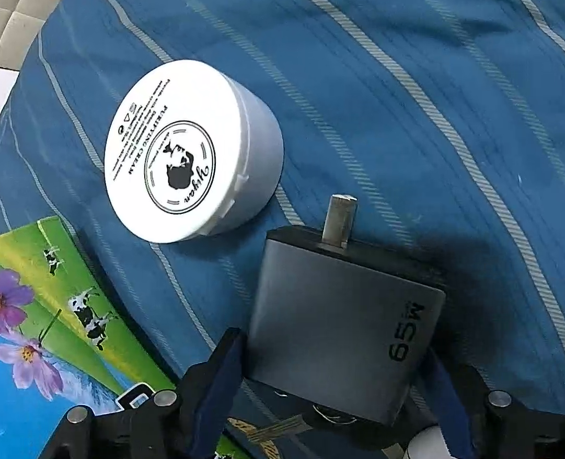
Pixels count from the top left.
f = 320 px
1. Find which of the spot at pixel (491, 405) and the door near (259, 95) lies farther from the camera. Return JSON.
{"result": null}
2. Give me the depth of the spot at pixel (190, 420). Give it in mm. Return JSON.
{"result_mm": 64}
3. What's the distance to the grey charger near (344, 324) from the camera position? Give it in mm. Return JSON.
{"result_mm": 91}
